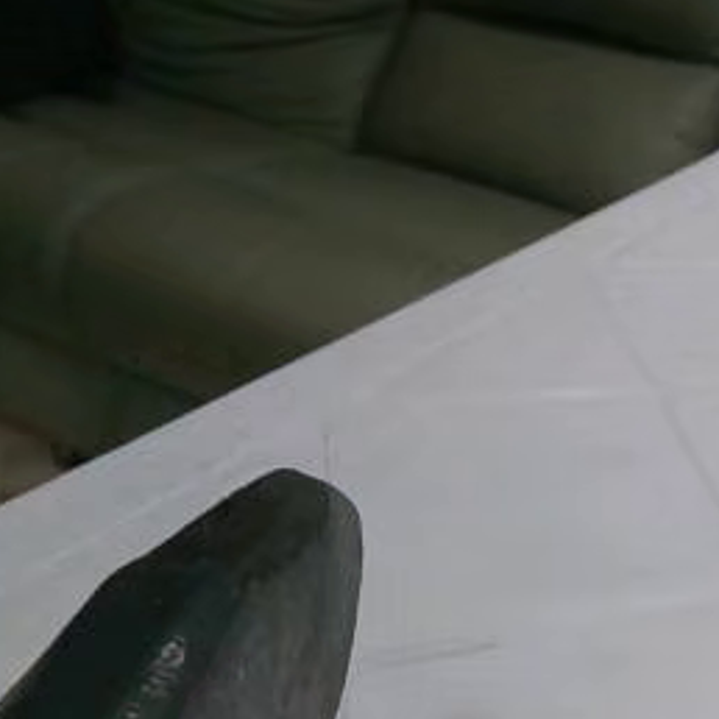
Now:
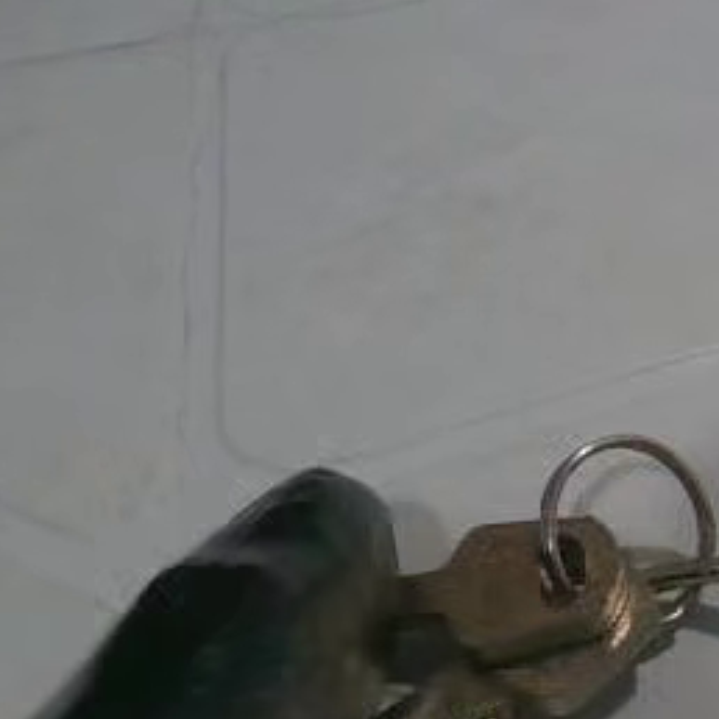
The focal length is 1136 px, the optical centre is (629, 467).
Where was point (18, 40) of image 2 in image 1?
hidden
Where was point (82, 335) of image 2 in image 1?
out of view
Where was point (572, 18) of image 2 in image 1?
[620, 662]
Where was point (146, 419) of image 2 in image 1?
out of view
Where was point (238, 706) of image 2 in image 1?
on the gripper
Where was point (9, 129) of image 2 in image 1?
out of view
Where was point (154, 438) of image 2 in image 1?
out of view
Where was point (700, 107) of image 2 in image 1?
out of view
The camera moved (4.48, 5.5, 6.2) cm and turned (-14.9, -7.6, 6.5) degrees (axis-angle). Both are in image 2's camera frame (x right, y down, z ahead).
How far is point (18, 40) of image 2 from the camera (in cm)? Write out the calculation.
Match in image 1: hidden, so can't triangulate
Estimated depth: about 20.0 cm
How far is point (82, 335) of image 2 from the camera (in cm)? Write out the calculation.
Match in image 1: out of view, so can't triangulate
Estimated depth: about 14.3 cm
